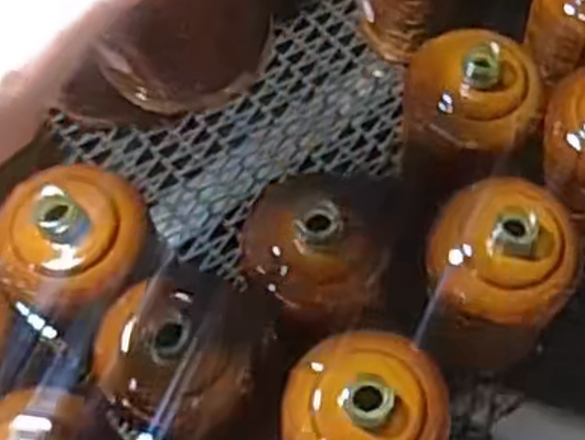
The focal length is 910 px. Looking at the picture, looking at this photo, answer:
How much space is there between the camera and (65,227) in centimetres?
54.7

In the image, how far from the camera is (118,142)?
2.474ft

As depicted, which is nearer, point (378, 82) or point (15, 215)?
point (15, 215)

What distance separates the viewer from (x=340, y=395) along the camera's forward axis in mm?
486

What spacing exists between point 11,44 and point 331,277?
9.94 inches

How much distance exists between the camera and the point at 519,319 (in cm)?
52.5

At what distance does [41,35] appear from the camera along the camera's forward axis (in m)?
0.351

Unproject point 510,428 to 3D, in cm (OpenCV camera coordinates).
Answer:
(15.5, 14.8, 64.8)

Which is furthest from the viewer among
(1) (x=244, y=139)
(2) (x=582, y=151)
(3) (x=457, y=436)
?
(1) (x=244, y=139)

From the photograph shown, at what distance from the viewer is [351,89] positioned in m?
0.771

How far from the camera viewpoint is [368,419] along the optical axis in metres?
0.476

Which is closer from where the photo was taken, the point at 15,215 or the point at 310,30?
the point at 15,215

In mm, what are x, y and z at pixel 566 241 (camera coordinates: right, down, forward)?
(164, 13, 535)

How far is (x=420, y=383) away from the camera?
0.500 metres

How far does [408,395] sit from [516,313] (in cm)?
8.3

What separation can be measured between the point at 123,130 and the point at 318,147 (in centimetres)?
15.9

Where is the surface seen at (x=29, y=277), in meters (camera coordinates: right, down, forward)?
(-0.151, 0.033, 0.550)

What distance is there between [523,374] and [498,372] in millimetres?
19

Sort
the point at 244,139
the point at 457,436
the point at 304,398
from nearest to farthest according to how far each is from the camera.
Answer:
the point at 304,398 → the point at 457,436 → the point at 244,139

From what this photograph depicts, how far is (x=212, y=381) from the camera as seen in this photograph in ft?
1.704

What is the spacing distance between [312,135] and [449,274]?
241 millimetres

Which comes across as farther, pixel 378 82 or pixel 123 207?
pixel 378 82

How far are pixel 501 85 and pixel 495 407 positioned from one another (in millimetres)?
237
